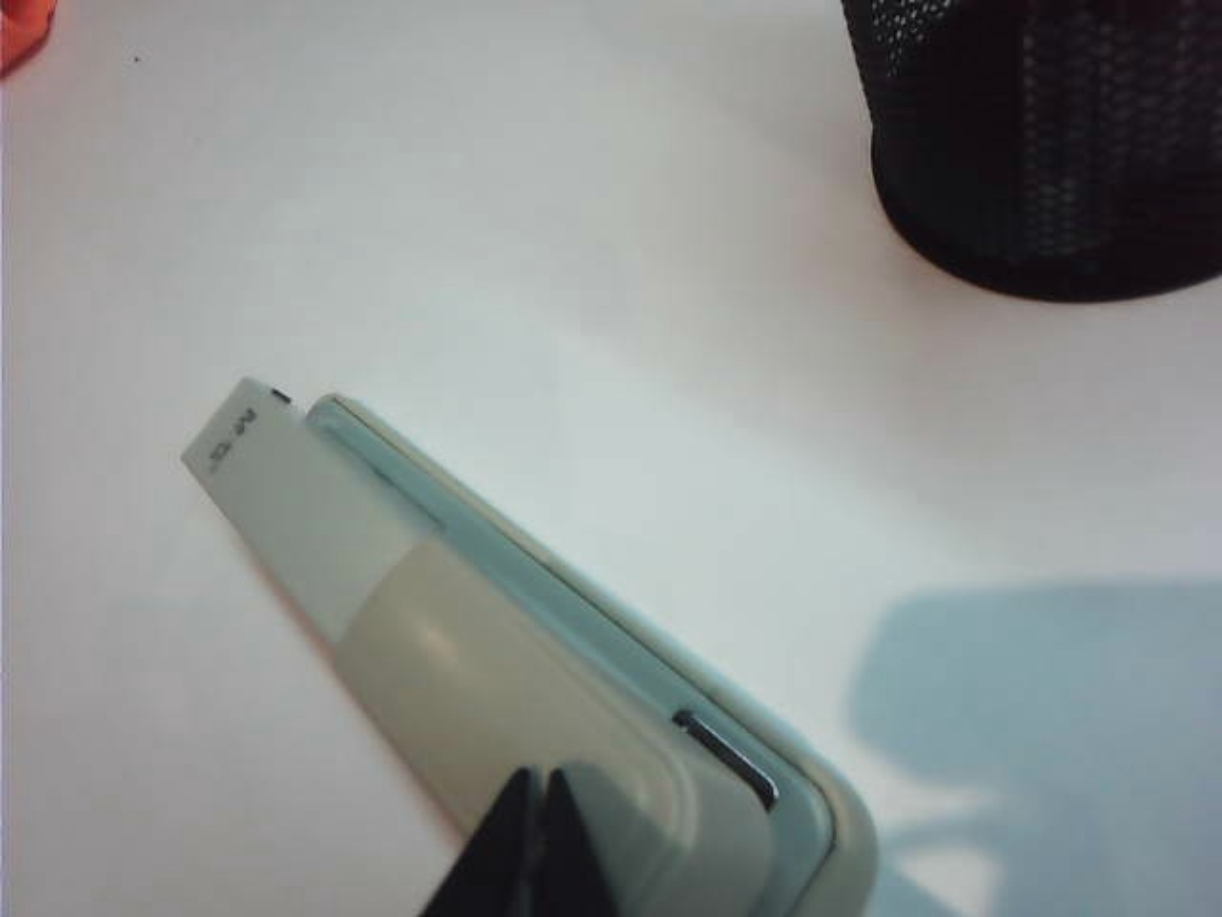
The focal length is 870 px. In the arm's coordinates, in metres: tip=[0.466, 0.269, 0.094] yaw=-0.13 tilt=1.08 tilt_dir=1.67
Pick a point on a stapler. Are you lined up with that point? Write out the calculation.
Stapler: at (514, 671)
Going straight down, the gripper lands at: (577, 802)
Offset right in the picture ≈ -0.011 m
Offset up in the picture ≈ 0.017 m
Picture right, in the arm's axes = (cos(yaw), sin(yaw)) = (cos(-0.13), sin(-0.13)) = (0.992, -0.130)
Picture up, in the arm's axes = (-sin(yaw), cos(yaw)) = (0.130, 0.992)
Move = offset right · picture right + offset up · picture up = -0.011 · (0.992, -0.130) + 0.017 · (0.130, 0.992) = (-0.009, 0.018) m
Goal = tip + move = (0.466, 0.269) + (-0.009, 0.018) = (0.457, 0.287) m
Length of the move = √((-0.009)² + 0.018²) = 0.02012 m
Lined up (within 0.02 m)? 0.02012 ≥ 0.02, so no
